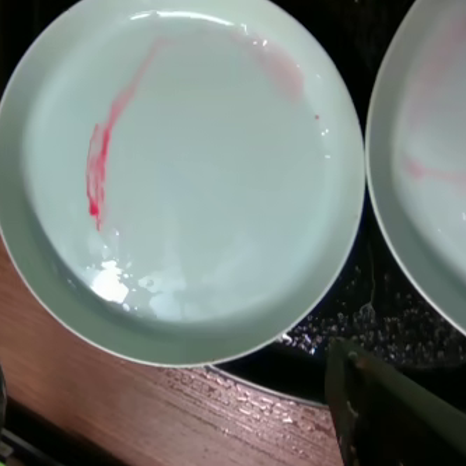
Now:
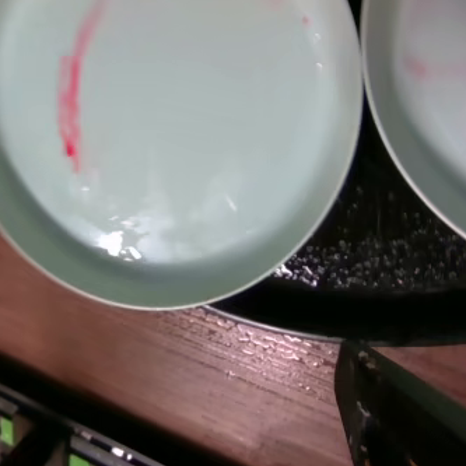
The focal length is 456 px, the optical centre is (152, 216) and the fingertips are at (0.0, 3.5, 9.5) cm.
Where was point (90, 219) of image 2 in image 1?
[106, 274]
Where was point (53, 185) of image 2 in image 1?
[75, 239]
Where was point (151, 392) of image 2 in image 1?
[147, 444]
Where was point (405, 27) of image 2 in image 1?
[403, 133]
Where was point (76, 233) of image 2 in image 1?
[91, 285]
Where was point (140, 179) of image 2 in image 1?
[157, 243]
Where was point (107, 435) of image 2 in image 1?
out of view
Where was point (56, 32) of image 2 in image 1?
[92, 105]
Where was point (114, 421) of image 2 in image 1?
out of view
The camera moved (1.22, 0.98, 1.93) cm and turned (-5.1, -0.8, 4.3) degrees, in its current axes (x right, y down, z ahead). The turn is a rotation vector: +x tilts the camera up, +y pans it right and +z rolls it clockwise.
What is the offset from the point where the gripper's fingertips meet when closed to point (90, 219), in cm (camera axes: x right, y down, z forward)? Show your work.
In image 1: (106, 274)
Lens distortion: small
Corrected for the turn = (106, 274) rotated by (5.1, 0.8, -4.3) degrees = (116, 236)
Parallax in x = 116 − 90 = 26 px
Pixels from centre = 116 − 152 = -36 px
Depth = (focal length × move right − pixels from centre × move ahead) ÷ parallax = (456 × 1.22 − (-36) × 1.93) ÷ 26 = (556.32 − (-69.48)) ÷ 26 = 625.8 ÷ 26 = 24.1 cm
Right of the camera = (x − centre x) × depth ÷ focal length = (90 − 152) × 24.1 ÷ 456 = -3.3 cm
Down from the camera = (y − centre y) × depth ÷ focal length = (219 − 216) × 24.1 ÷ 456 = 0.2 cm
Offset = (right, down, depth) − fingertips = (-3.3, 0.2, 24.1) − (0.0, 3.5, 9.5) = (-3.3, -3.3, 14.6) cm
Would the fingertips close on that exact spot? no
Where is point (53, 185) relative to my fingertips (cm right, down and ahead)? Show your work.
In image 1: (75, 239)
Lens distortion: small
Corrected for the turn = (75, 239) rotated by (5.1, 0.8, -4.3) degrees = (82, 204)
Parallax in x = 82 − 53 = 29 px
Pixels from centre = 82 − 152 = -70 px
Depth = (focal length × move right − pixels from centre × move ahead) ÷ parallax = (456 × 1.22 − (-70) × 1.93) ÷ 29 = (556.32 − (-135.1)) ÷ 29 = 691.42 ÷ 29 = 23.8 cm
Right of the camera = (x − centre x) × depth ÷ focal length = (53 − 152) × 23.8 ÷ 456 = -5.2 cm
Down from the camera = (y − centre y) × depth ÷ focal length = (185 − 216) × 23.8 ÷ 456 = -1.6 cm
Offset = (right, down, depth) − fingertips = (-5.2, -1.6, 23.8) − (0.0, 3.5, 9.5) = (-5.2, -5.1, 14.3) cm
Would the fingertips close on that exact spot? no
